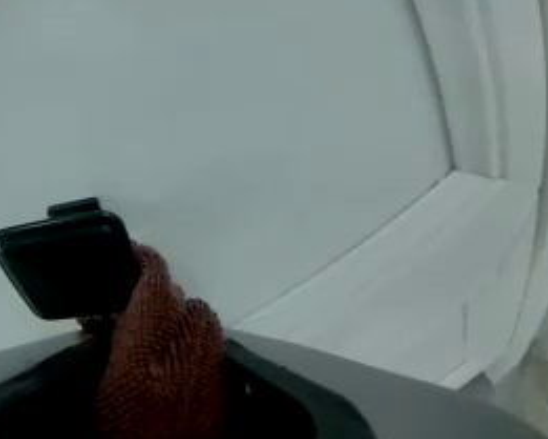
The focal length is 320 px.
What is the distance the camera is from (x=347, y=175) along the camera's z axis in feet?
0.331

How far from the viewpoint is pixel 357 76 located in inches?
3.31

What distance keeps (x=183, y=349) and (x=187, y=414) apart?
1.9 centimetres

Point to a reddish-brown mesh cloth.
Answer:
(158, 381)

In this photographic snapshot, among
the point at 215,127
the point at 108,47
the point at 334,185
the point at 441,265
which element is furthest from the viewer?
the point at 441,265

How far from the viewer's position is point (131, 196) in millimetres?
76

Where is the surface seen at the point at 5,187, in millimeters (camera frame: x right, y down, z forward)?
(-65, -6, 59)

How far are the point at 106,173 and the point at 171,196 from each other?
1.8 cm

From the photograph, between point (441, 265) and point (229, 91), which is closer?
point (229, 91)

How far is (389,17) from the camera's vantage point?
0.079m

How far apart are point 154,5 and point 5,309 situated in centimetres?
10.3

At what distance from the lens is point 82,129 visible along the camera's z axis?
6.1cm

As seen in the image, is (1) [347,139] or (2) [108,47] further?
(1) [347,139]

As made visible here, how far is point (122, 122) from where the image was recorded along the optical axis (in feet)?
0.212

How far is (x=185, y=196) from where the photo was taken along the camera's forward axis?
8.2cm

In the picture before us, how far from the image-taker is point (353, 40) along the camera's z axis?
78 mm

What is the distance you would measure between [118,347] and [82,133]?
62 millimetres

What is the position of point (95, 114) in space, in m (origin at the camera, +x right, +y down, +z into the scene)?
(-0.039, -0.024, 0.061)
